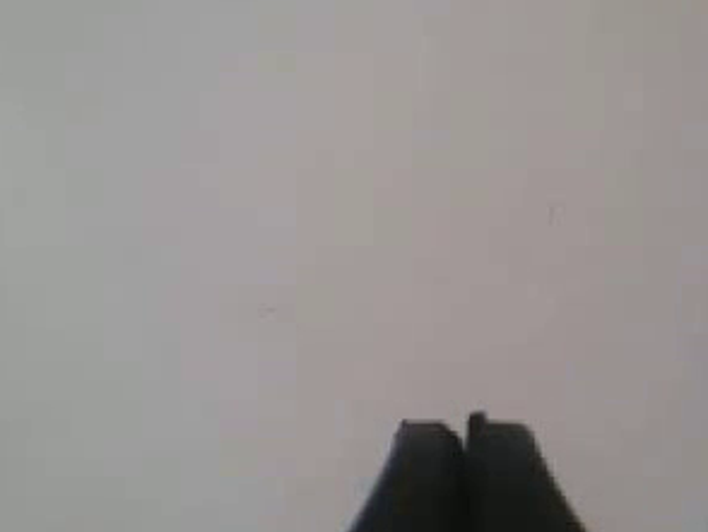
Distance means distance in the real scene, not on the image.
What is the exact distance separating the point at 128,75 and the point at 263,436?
0.185m

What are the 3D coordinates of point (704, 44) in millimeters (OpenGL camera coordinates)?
(118, 75, -389)

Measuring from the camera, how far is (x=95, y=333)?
13.42 inches

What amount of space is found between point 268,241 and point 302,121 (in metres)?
0.059

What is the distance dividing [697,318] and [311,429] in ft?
0.338

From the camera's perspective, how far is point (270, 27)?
446mm

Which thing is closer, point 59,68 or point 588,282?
point 588,282

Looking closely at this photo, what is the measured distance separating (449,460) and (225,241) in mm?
257

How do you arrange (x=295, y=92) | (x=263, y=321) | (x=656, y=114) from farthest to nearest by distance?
(x=295, y=92) > (x=656, y=114) > (x=263, y=321)

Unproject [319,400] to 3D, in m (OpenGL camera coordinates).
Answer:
(-0.009, -0.034, -0.307)

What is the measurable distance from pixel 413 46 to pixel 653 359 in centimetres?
16.9

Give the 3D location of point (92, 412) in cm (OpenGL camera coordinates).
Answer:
(-6.8, -3.8, -31.9)

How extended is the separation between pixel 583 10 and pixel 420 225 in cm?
12.2

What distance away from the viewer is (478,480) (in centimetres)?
10.3

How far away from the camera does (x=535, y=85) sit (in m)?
0.390

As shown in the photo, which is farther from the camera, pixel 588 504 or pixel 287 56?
pixel 287 56

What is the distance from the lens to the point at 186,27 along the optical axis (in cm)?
45.6

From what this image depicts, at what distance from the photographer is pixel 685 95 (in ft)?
1.220

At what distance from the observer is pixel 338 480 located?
0.288 meters

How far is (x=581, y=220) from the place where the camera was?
33.8 centimetres

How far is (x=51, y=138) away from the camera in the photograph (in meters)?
0.415

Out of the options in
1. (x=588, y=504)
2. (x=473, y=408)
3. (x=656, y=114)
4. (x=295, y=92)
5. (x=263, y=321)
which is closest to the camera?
(x=588, y=504)
